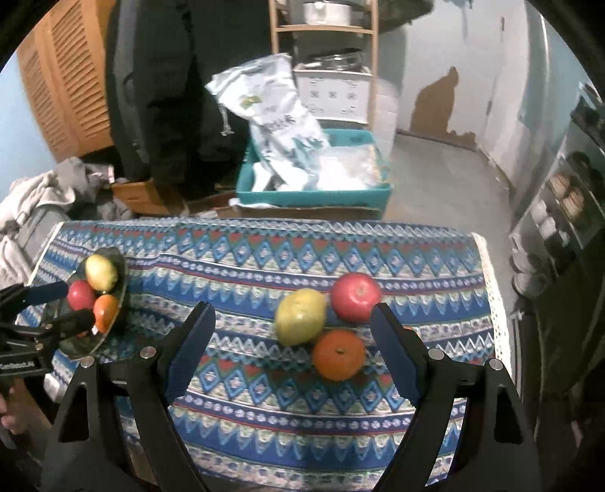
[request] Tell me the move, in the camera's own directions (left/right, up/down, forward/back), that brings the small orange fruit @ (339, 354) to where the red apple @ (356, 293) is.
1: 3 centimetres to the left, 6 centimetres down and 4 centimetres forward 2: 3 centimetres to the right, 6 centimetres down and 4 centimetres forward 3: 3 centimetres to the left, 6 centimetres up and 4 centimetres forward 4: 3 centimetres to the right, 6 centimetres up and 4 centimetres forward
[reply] 4
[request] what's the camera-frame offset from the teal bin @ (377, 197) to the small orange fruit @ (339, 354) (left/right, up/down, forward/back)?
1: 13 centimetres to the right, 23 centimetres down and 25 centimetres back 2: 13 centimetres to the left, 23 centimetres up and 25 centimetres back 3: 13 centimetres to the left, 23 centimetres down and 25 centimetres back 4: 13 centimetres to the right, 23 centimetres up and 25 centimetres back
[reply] 3
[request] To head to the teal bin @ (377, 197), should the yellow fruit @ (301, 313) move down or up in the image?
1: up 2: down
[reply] 1
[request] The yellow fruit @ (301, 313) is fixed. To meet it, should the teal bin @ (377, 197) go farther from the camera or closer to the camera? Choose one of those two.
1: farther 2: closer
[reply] 2
